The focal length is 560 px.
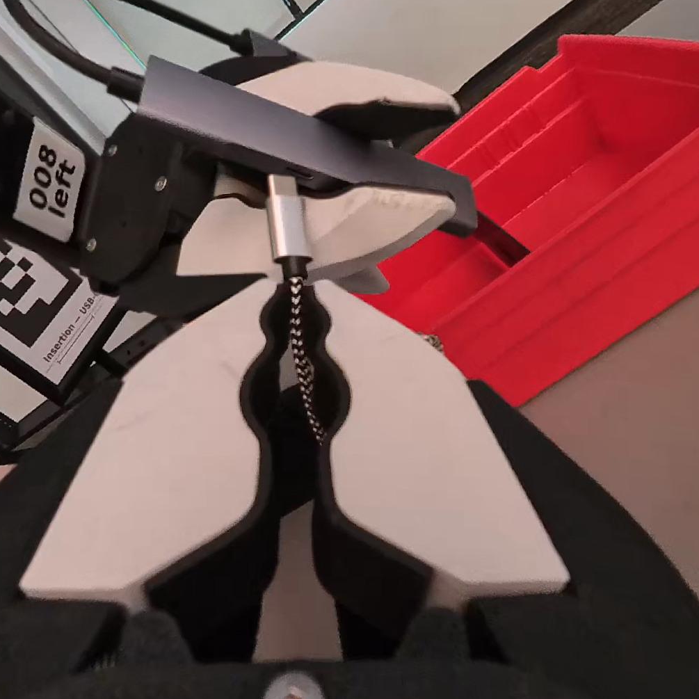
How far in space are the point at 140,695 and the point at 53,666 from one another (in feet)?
0.039

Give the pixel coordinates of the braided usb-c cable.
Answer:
(303, 355)

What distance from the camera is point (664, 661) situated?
62 millimetres

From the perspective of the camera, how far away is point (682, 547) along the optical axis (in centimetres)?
27.4

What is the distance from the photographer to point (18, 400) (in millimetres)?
3005

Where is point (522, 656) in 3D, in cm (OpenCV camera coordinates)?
(1.7, 3.1, 6.1)

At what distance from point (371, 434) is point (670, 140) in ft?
1.367

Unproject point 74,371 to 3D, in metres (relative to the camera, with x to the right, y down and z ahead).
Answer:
(-0.444, 0.033, 0.862)

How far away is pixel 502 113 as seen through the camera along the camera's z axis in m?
0.463

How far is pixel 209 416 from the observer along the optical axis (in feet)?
0.285

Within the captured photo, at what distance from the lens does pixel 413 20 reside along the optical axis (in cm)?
251.8

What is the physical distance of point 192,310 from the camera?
0.591 ft

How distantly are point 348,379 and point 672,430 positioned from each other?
0.895ft

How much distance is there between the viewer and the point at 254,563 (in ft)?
0.241
